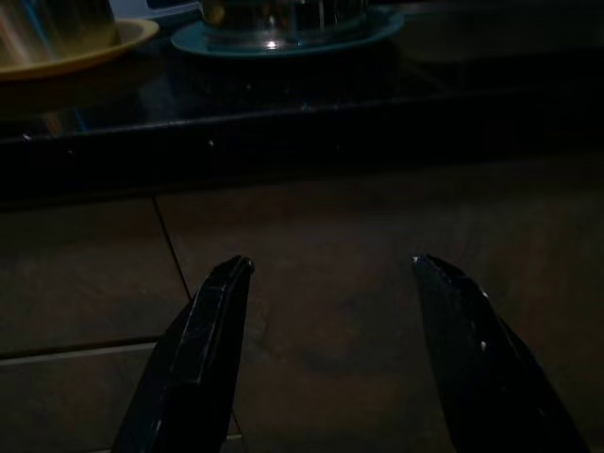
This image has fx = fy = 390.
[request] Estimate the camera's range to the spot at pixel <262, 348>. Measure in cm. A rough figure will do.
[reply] 40 centimeters
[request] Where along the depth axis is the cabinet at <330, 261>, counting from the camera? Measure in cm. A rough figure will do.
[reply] 34 centimeters
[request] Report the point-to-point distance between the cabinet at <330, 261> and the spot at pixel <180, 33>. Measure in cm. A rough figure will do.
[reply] 27 centimeters
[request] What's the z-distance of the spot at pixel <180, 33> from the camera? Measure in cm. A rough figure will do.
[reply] 39 centimeters
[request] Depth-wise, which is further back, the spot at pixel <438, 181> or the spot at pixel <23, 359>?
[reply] The spot at pixel <23, 359>
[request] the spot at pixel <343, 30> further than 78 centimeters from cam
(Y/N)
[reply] N
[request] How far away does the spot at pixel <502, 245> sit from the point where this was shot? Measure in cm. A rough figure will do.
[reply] 33 centimeters
